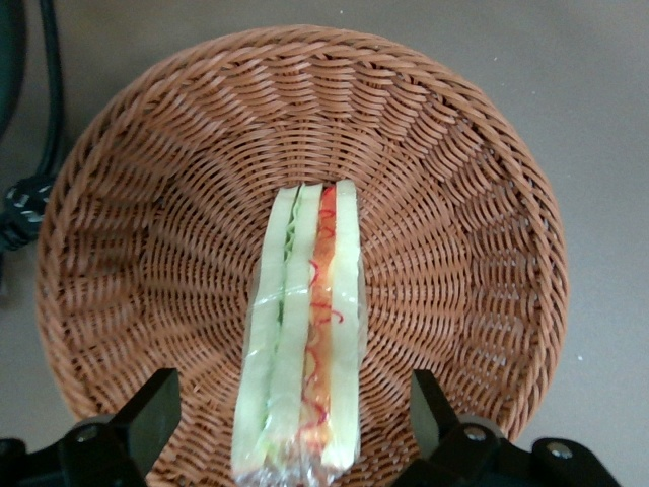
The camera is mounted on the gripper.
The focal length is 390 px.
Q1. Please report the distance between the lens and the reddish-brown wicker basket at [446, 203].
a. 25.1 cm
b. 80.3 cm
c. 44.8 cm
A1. a. 25.1 cm

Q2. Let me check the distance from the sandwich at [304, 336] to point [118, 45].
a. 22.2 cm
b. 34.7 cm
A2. a. 22.2 cm

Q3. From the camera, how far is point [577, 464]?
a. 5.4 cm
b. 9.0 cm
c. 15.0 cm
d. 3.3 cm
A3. b. 9.0 cm

